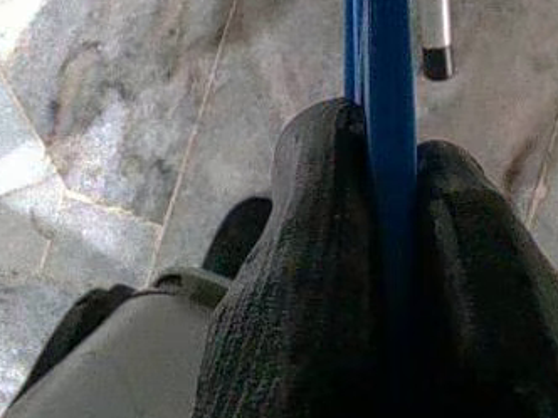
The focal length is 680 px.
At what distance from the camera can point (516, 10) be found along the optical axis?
61.2 cm

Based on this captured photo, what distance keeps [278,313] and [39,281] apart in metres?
0.613

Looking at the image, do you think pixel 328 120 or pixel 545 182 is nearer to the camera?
pixel 328 120

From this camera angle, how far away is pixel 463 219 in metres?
0.069

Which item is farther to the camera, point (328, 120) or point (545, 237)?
point (545, 237)

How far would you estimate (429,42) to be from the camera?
58.5cm

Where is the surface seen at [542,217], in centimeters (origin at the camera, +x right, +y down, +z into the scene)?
(25.3, 0.8, 63.9)

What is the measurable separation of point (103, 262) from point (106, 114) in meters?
0.134

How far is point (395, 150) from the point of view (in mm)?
75

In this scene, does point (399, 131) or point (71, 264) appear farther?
point (71, 264)

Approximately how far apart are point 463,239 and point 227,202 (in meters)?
0.563

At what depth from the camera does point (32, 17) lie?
23.82 inches

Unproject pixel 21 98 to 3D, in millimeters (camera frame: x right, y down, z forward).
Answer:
(-229, -100, 614)

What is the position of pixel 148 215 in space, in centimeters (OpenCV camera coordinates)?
(-11.7, 0.5, 62.7)

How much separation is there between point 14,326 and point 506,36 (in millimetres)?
526

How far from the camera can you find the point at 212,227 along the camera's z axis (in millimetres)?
628

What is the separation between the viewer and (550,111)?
0.626 m

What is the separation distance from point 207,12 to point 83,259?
250 mm

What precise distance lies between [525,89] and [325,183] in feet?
1.987

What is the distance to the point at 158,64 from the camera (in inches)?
24.09

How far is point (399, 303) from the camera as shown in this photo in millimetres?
73
